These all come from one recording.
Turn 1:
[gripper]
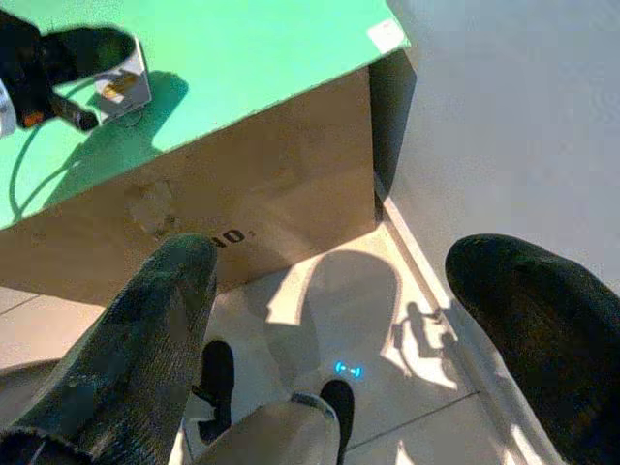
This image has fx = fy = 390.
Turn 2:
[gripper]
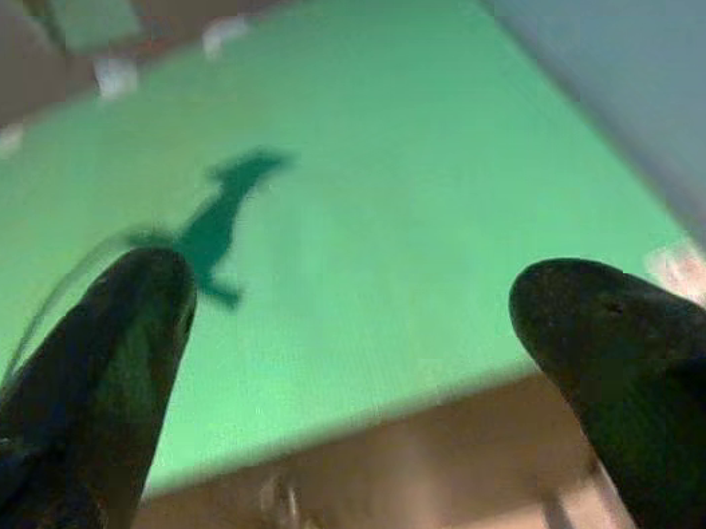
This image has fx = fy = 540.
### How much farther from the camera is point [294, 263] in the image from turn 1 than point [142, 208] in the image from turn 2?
311 millimeters

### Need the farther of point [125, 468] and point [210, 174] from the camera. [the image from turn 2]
Point [210, 174]

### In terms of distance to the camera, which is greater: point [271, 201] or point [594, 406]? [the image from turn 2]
Point [271, 201]

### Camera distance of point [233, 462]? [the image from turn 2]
Around 283 millimeters

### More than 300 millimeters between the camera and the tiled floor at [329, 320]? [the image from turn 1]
Yes

